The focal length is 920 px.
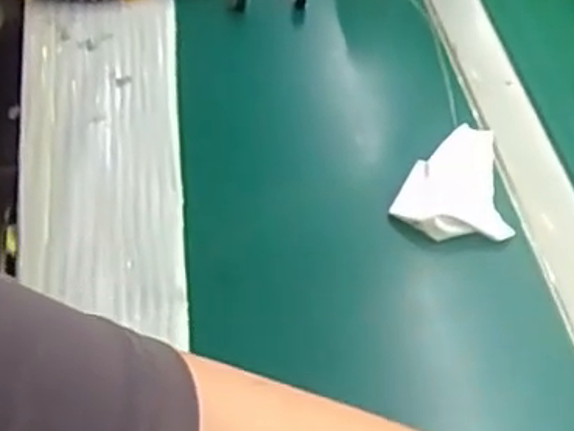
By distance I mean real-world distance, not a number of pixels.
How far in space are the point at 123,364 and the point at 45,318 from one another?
0.024 meters

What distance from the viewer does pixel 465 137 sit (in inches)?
23.75

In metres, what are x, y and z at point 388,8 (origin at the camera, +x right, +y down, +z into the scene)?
(0.078, -0.157, 0.720)

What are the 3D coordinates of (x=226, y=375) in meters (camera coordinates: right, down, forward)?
(-0.018, 0.049, 0.278)

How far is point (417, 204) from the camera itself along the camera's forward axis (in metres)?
0.558

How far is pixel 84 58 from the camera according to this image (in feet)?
2.199

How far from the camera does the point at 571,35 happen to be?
2.485 ft

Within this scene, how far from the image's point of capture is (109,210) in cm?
58.3

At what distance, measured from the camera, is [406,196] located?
56.2cm

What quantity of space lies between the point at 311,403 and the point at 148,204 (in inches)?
12.60

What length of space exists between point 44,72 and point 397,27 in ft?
0.853

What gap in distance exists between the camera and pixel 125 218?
580mm

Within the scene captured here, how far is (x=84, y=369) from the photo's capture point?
0.253m

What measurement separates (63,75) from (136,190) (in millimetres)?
124

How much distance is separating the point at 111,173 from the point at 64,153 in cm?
4.0

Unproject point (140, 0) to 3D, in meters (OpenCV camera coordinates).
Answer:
(-0.108, -0.158, 0.714)

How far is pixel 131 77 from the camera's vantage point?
0.656 metres
